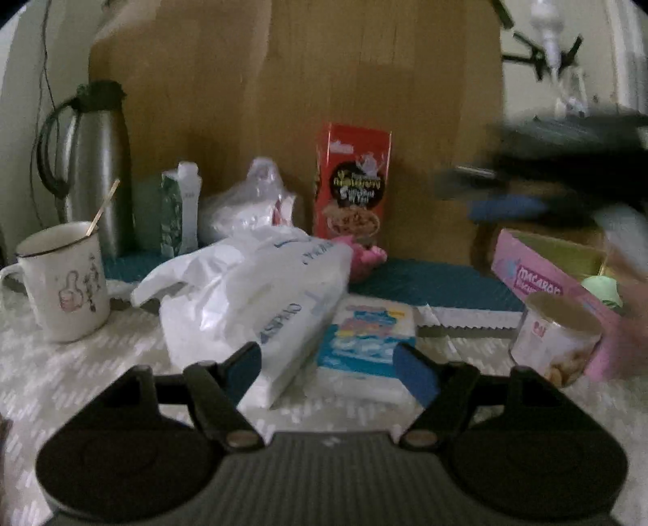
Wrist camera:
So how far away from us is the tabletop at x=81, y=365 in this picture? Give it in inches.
approximately 6.4 in

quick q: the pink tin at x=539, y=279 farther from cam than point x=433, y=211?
no

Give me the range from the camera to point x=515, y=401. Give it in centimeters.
approximately 6.6 cm

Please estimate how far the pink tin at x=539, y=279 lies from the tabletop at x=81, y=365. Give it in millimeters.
approximately 484 mm

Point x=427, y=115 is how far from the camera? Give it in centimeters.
approximately 42.6 cm

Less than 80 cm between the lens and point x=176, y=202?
yes

